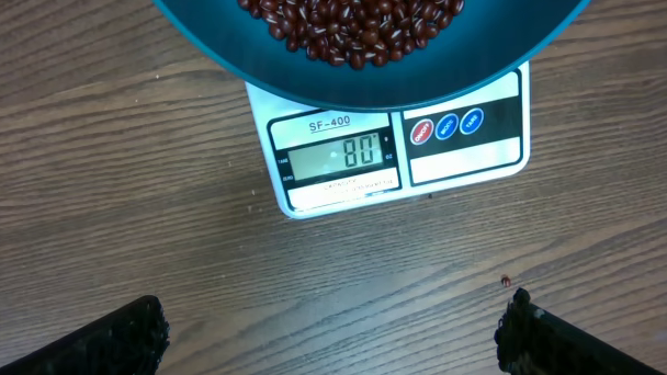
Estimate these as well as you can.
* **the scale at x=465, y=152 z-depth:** 20.8 centimeters.
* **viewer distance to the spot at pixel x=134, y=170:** 22.3 centimeters.
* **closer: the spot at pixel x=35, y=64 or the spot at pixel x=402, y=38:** The spot at pixel x=402, y=38.
